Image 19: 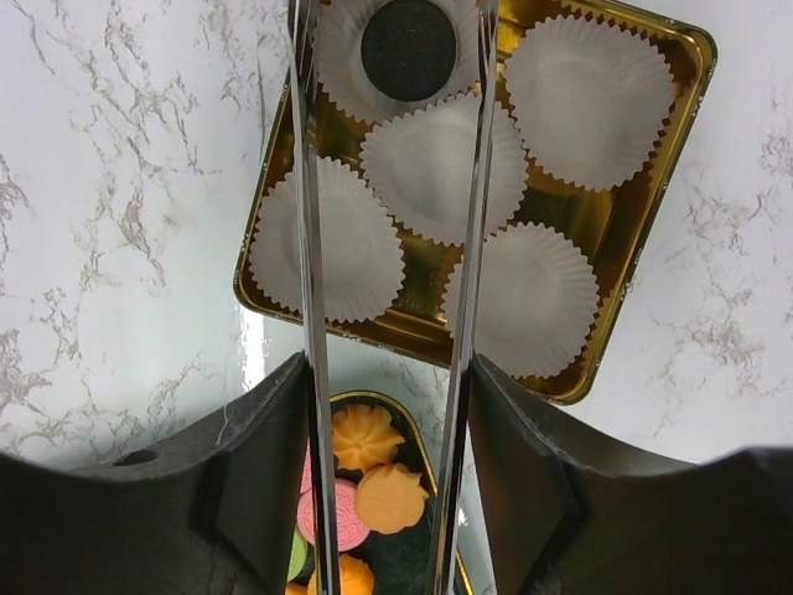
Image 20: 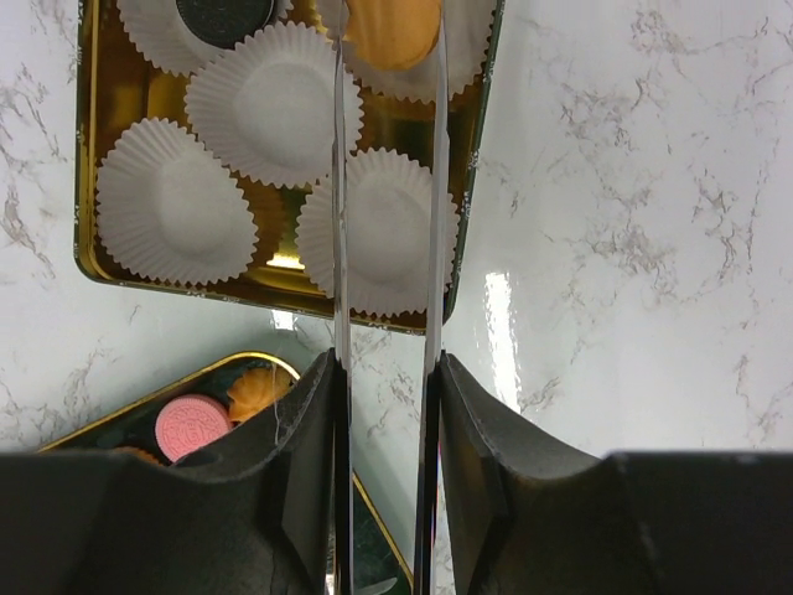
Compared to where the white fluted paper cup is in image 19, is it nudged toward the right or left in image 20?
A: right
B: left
B: left
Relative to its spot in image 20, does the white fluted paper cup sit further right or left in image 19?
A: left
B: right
B: right
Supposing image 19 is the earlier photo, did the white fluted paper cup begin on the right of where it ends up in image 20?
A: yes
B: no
A: yes
